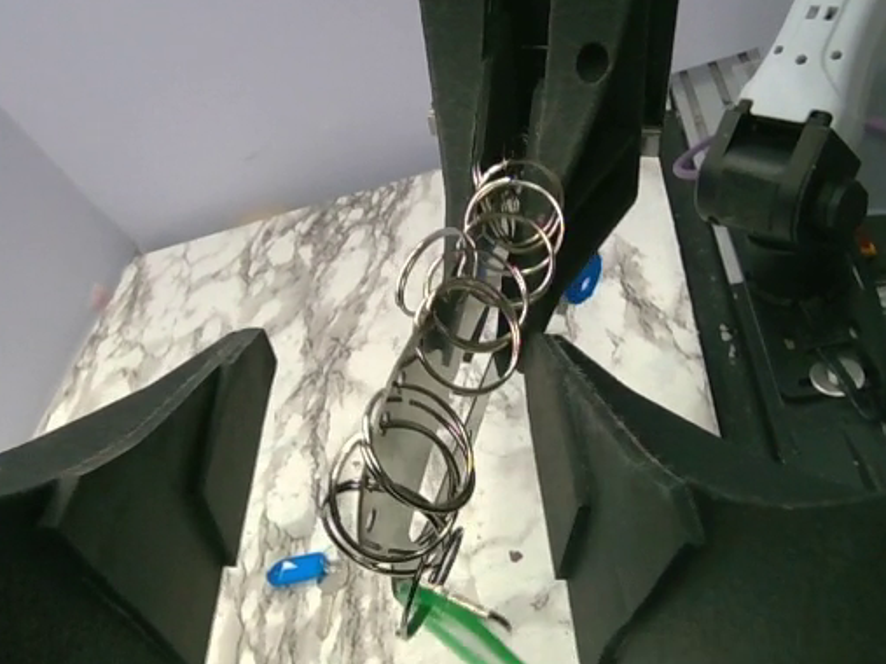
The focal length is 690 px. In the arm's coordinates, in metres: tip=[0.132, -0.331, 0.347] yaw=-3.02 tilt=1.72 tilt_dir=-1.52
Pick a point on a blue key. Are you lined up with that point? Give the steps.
Blue key: pixel (303, 568)
Spot straight below the gripper: below the image
Offset right in the image ≈ -0.235 m
Offset up in the image ≈ 0.132 m
Image right, in the arm's axes = (cos(yaw), sin(yaw)) = (cos(-3.02), sin(-3.02)) = (-0.993, -0.121)
Image up, in the arm's axes = (-sin(yaw), cos(yaw)) = (0.121, -0.993)
Move = offset right · image right + offset up · image up = -0.235 · (-0.993, -0.121) + 0.132 · (0.121, -0.993) = (0.249, -0.103) m
Target = tip + move = (0.132, -0.331) + (0.249, -0.103) = (0.381, -0.434) m
Length of the move = √(0.249² + (-0.103)²) = 0.269 m
Lined up (within 0.02 m)? 0.269 ≥ 0.02, so no
